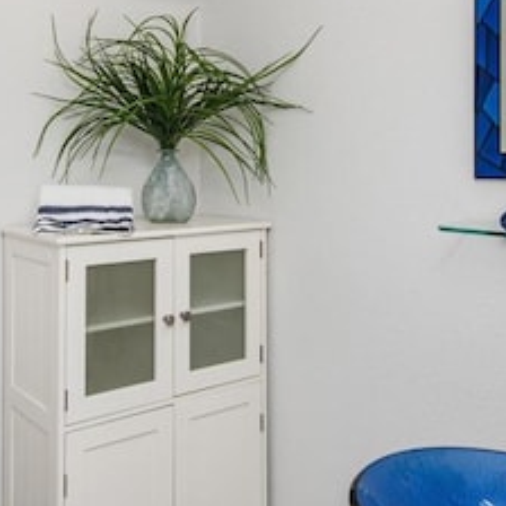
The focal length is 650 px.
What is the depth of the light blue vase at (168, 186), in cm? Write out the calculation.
Edge pixels: (170, 149), (169, 224)
Physical size ≈ 19.8 cm
Size in pixels = sqrt((170 - 169)^2 + (224 - 149)^2) = 75 px
Depth = focal length * physical size / size in pixels = 650 * 19.8 / 75 = 171.6 cm
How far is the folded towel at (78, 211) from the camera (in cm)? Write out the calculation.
Edge pixels: (36, 208), (135, 208)
Physical size ≈ 23.5 cm
Size in pixels = 135 - 36 = 99 px
Depth = focal length * physical size / size in pixels = 650 * 23.5 / 99 = 154.3 cm
